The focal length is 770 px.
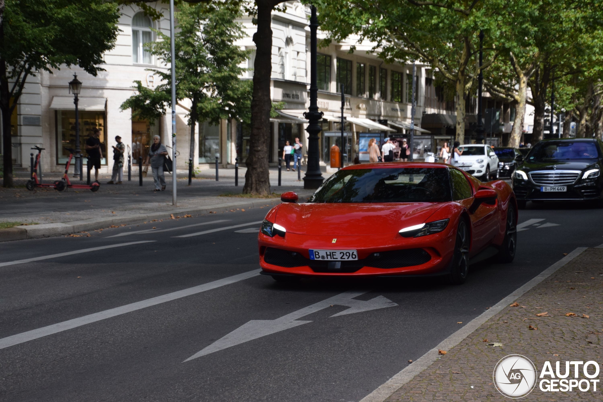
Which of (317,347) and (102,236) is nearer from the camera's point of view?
(317,347)

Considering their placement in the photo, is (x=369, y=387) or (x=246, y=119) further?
(x=246, y=119)

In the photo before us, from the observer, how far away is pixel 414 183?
27.6 feet

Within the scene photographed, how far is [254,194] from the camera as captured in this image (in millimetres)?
21344

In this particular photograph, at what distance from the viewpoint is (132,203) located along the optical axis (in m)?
18.7

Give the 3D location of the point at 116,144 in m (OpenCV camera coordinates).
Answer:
(-7.01, -2.14, 29.38)

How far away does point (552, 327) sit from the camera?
555 centimetres

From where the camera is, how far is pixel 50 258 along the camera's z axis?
10.2 meters

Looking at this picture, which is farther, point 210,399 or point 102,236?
point 102,236

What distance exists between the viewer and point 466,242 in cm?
794

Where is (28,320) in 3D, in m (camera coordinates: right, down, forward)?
(-2.28, 1.00, 6.45)

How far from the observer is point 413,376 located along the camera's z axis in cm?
440

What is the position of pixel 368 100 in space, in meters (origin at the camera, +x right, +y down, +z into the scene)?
(4.96, -7.51, 57.66)

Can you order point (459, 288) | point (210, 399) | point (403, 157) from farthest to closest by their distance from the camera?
1. point (403, 157)
2. point (459, 288)
3. point (210, 399)

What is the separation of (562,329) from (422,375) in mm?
1593

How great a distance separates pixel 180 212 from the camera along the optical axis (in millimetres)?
16969

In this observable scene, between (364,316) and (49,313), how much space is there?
2.74 m

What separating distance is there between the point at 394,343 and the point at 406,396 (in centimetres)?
152

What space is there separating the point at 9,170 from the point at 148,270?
16.1 metres

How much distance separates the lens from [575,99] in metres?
75.4

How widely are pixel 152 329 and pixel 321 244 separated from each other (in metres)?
1.89

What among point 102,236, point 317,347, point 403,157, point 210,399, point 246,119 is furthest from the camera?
point 403,157

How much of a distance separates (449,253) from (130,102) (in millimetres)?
25005
